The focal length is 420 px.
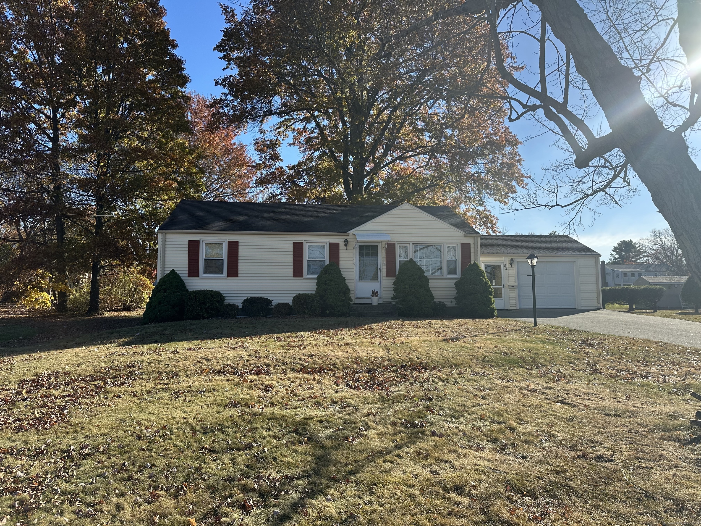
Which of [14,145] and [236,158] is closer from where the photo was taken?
[14,145]

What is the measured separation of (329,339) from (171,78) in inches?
605

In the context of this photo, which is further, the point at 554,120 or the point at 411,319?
the point at 411,319

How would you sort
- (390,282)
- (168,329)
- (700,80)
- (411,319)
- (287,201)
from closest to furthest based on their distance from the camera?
1. (700,80)
2. (168,329)
3. (411,319)
4. (390,282)
5. (287,201)

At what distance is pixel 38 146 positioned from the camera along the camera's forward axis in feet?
54.2

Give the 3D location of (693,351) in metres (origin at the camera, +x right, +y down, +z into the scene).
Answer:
(7.55, 1.95, 9.24)

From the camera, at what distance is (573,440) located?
4.68 m

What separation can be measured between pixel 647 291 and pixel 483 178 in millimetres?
12329

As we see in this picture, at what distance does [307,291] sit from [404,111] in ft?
35.1

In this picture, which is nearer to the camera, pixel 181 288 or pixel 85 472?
pixel 85 472

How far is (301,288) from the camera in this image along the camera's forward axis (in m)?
16.0

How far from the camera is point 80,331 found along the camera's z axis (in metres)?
12.4

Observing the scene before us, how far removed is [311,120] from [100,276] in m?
13.5

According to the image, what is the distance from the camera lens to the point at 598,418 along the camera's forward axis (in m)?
5.32

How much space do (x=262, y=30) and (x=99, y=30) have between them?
6569 millimetres

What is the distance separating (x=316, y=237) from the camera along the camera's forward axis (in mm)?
16281

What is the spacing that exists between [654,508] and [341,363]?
5020mm

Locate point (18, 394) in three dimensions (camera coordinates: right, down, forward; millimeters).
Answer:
(-4680, 1860, 5922)

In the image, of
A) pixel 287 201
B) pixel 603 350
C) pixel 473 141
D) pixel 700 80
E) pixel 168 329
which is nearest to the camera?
pixel 700 80

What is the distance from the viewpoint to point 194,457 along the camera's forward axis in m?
4.22

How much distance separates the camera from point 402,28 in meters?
5.59

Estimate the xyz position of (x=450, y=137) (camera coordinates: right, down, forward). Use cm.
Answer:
(441, -554, 1850)

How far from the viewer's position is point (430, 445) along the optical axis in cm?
456
